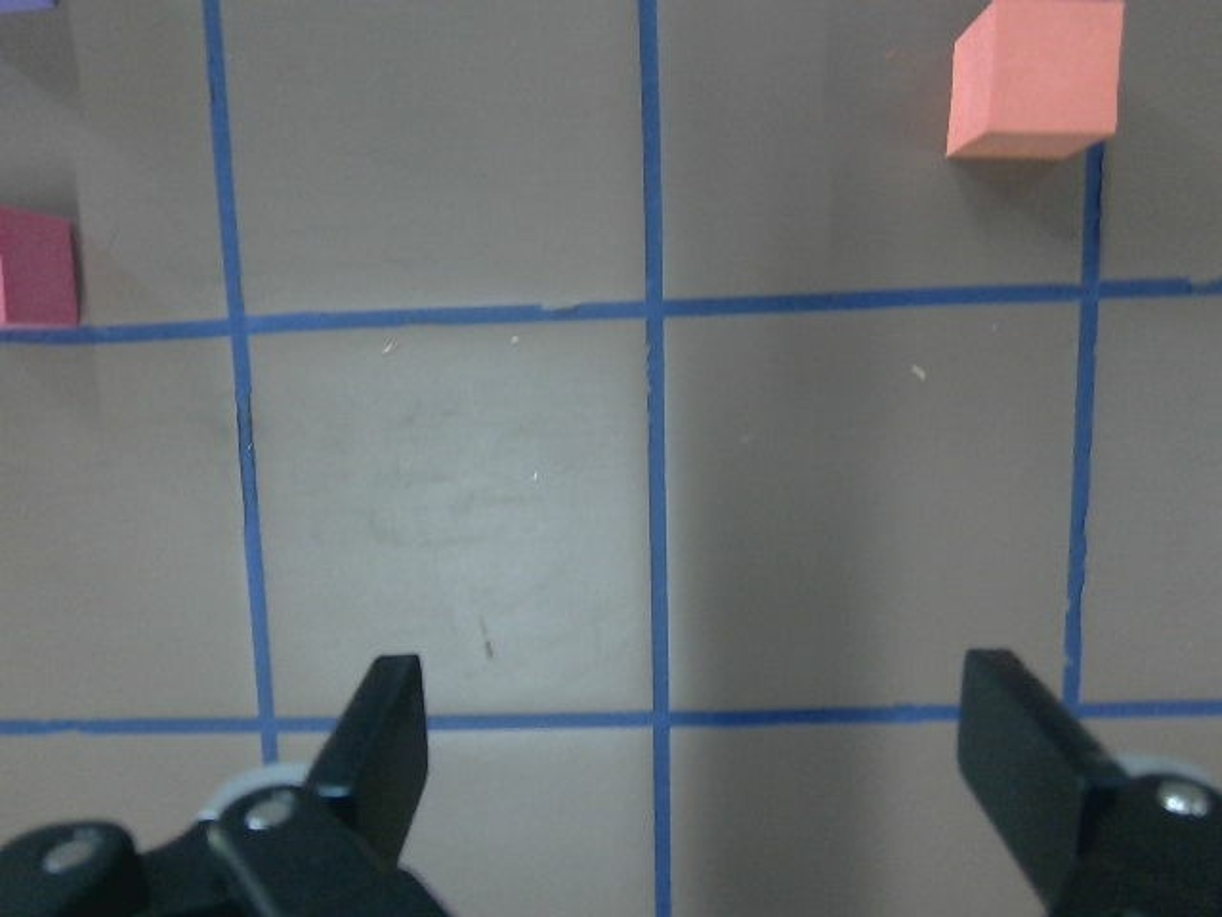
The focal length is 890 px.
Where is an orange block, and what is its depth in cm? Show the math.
Location: (1037, 62)
Edges: (953, 79), (1117, 79)
Apparent size = 1117 - 953 = 164 px
Actual size ~ 7.8 cm
Distance = focal length * actual size / apparent size = 890 * 7.8 / 164 = 42.3 cm
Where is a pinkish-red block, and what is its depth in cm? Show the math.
Location: (35, 243)
Edges: (39, 214), (39, 325)
Apparent size = 325 - 214 = 111 px
Actual size ~ 6.0 cm
Distance = focal length * actual size / apparent size = 890 * 6.0 / 111 = 48.1 cm
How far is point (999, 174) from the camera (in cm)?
48.4
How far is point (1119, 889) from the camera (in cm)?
7.9
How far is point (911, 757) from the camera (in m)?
0.529
